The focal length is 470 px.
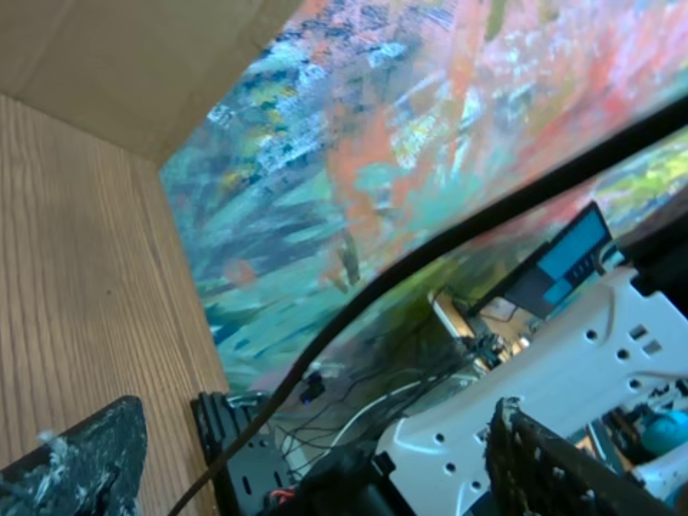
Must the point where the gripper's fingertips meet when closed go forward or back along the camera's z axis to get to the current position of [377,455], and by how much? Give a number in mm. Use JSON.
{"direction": "forward", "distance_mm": 201}

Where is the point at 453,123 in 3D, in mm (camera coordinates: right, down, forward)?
(223, -274, 964)

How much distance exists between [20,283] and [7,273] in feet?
0.043

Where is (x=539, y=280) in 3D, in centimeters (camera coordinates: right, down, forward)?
(60.5, 6.9, 147.2)

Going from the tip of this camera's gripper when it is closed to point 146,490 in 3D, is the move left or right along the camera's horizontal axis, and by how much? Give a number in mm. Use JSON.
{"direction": "left", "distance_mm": 150}

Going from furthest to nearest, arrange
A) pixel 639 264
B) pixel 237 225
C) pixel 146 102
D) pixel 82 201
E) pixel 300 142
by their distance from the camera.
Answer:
pixel 237 225 → pixel 300 142 → pixel 146 102 → pixel 82 201 → pixel 639 264

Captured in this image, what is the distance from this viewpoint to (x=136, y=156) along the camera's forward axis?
67.9cm

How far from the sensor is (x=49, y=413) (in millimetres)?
338

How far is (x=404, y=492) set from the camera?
0.278 metres

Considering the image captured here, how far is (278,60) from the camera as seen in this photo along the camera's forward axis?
693 millimetres

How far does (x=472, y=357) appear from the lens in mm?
1332

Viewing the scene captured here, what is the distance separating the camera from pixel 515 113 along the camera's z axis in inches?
39.95

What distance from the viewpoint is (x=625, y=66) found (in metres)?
1.031

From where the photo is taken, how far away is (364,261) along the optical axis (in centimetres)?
124.6

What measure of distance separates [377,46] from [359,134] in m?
0.172

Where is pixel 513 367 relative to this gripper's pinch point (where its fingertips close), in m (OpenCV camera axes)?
(0.104, 0.030, 0.179)

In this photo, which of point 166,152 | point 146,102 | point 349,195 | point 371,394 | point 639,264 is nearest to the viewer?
point 639,264

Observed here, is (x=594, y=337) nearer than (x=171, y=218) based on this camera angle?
Yes

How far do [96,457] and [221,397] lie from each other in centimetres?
40.4

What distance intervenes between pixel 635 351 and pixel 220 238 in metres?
0.809

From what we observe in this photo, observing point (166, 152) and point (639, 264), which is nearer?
point (639, 264)

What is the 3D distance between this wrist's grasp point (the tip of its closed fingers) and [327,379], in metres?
1.655

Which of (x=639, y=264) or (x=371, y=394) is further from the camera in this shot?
(x=371, y=394)

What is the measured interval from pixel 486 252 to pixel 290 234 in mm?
733

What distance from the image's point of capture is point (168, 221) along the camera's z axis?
2.071ft

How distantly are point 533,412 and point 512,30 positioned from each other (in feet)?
2.525

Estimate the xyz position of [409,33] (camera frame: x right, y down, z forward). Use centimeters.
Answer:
(10.4, -36.1, 75.2)
